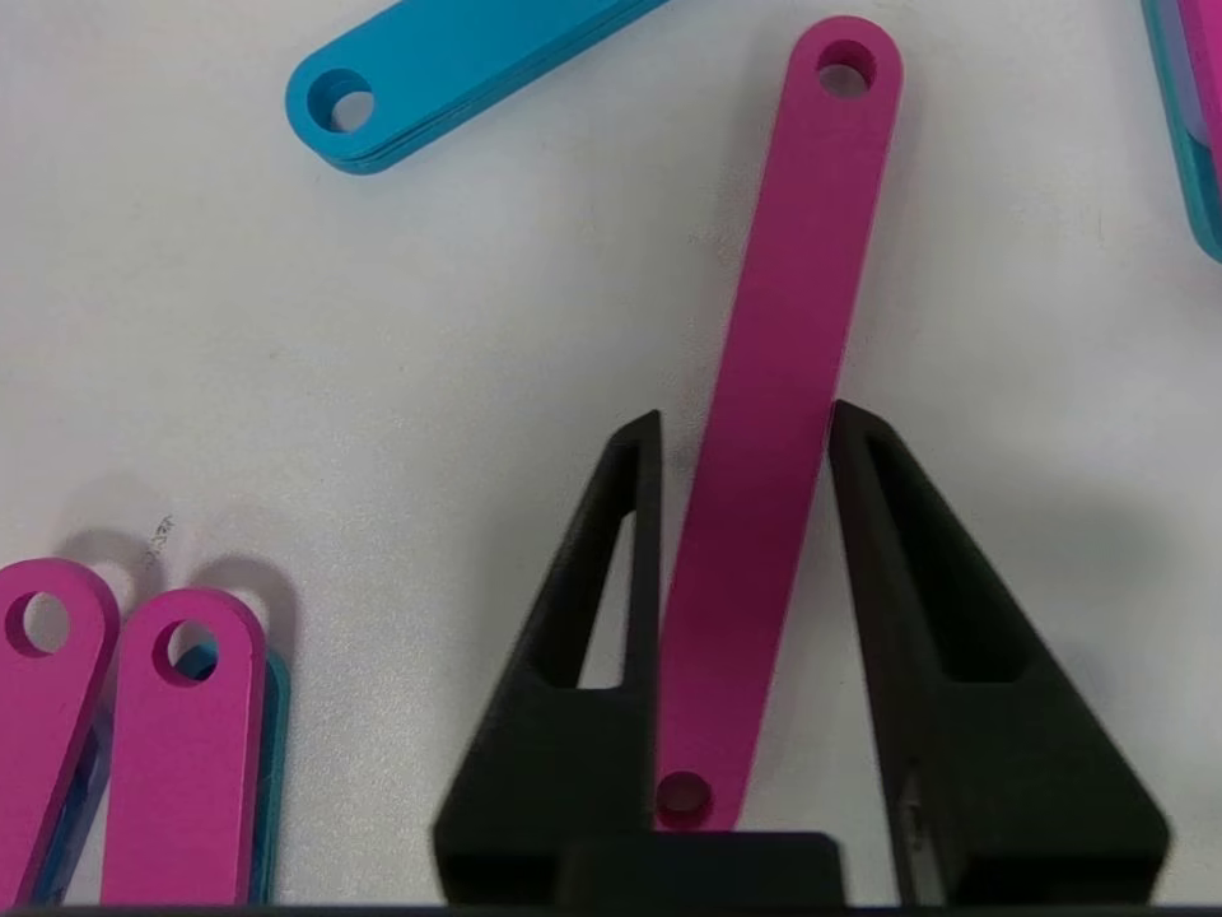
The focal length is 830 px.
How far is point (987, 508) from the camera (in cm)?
13.0
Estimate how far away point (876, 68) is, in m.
0.125
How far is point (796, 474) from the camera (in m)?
0.124
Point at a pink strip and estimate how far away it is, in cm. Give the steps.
Position in the image: (833, 131)
Endpoints: (710, 411), (823, 437)
Span in pixels = sqrt((823 - 710)^2 + (437 - 411)^2) = 116 px
Actual span: about 1.7 cm
Distance from the camera = focal length * actual span / span in pixels = 830 * 1.7 / 116 = 12.2 cm
